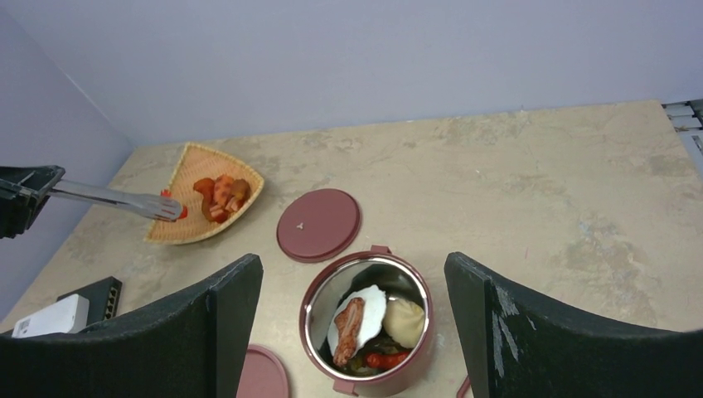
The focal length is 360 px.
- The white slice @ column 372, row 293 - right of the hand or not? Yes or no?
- Yes.
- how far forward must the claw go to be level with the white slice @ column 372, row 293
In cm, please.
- 16.0cm.
